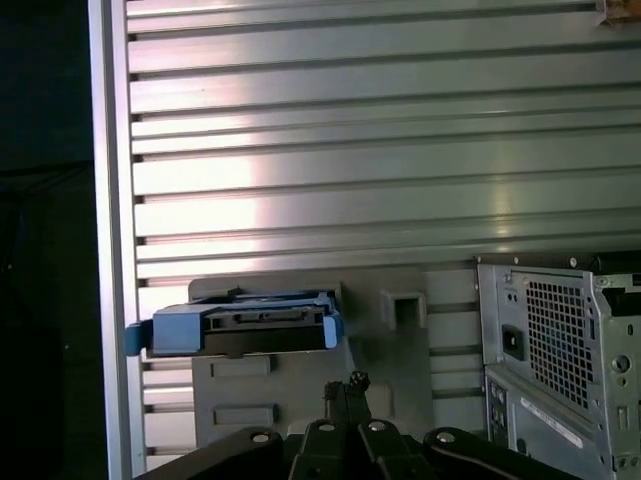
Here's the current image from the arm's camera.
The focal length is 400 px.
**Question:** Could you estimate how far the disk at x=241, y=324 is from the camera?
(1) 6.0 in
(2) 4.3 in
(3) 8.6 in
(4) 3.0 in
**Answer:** (3)

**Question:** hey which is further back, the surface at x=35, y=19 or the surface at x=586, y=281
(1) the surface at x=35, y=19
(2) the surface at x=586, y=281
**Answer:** (1)

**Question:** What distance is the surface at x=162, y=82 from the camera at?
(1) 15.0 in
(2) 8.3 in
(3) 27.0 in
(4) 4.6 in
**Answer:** (1)

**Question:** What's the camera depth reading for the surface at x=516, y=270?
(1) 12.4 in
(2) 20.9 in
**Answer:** (1)

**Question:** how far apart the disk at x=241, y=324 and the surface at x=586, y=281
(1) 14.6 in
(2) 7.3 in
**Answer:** (2)

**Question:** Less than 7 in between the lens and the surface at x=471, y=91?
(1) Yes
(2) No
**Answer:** (2)

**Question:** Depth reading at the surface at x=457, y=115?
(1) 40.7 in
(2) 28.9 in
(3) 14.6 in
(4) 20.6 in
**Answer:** (3)

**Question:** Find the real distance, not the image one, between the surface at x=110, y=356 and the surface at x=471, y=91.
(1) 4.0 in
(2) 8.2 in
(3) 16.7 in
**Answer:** (3)

